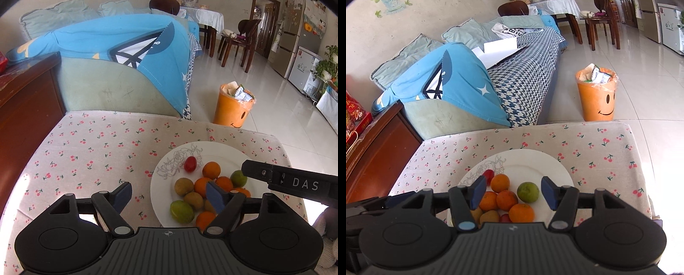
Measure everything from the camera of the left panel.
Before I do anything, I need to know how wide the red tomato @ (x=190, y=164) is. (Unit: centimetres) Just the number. 2.2
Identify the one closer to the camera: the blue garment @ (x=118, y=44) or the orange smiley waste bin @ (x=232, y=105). blue garment
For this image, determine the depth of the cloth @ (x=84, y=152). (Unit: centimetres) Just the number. 28.2
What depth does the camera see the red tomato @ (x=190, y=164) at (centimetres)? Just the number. 26.4
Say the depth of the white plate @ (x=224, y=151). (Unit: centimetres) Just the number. 30.0
